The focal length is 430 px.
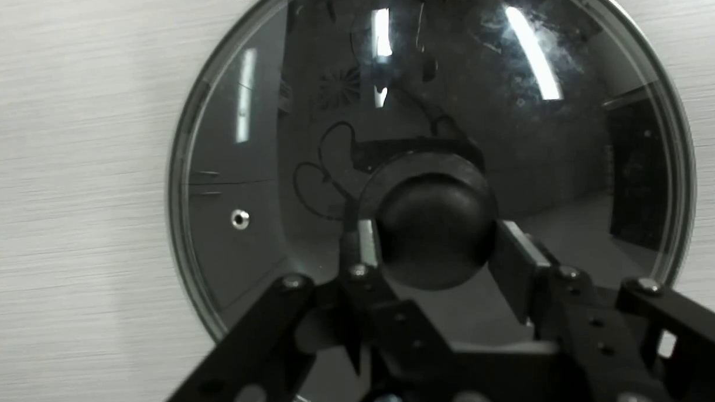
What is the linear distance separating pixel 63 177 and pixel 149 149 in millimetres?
75

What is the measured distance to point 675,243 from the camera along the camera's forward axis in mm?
206

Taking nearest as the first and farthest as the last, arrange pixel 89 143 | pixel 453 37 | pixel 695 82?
pixel 453 37 < pixel 695 82 < pixel 89 143

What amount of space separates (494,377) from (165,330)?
32.7cm

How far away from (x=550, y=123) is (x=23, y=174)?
38.1cm

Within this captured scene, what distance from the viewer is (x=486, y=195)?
0.528ft

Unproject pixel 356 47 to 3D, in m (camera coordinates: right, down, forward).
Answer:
(-0.001, -0.069, 0.192)

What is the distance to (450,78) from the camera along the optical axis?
0.193 m

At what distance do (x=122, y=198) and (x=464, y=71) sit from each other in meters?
0.278

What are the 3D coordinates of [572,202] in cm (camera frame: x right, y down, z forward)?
(10.1, 0.1, 20.2)

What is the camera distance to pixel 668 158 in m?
0.200

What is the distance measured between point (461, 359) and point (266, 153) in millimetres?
144

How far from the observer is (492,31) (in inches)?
7.43

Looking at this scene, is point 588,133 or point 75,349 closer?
point 588,133

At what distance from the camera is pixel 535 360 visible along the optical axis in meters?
0.095

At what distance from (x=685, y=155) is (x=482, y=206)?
116 millimetres

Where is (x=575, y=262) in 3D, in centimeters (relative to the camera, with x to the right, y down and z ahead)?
(10.5, 3.0, 20.8)

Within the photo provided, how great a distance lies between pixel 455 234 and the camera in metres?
0.159

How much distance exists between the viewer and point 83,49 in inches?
12.69

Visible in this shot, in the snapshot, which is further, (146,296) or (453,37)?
(146,296)

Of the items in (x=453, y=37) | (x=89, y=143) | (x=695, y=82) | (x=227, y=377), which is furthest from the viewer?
(x=89, y=143)

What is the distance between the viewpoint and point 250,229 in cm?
21.3

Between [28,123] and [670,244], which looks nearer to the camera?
[670,244]
